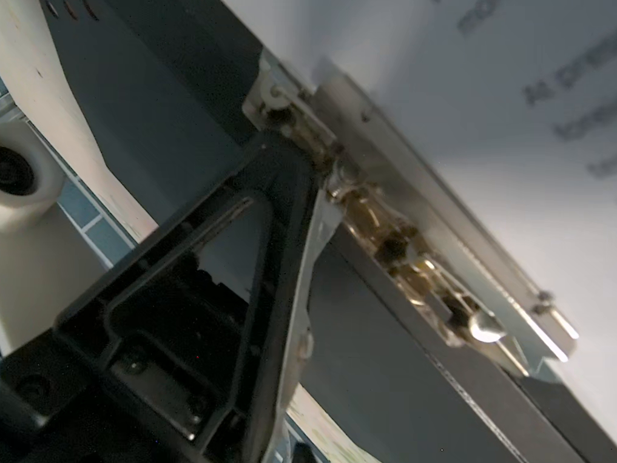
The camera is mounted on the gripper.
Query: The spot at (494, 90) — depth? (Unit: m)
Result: approx. 0.064 m
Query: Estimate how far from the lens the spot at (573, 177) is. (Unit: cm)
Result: approx. 6.5 cm
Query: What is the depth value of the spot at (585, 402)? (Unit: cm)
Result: approx. 10.0 cm
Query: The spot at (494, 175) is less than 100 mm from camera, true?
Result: yes
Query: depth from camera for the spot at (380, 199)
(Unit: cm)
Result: approx. 9.8 cm
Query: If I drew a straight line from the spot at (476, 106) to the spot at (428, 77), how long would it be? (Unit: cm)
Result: approx. 0.9 cm
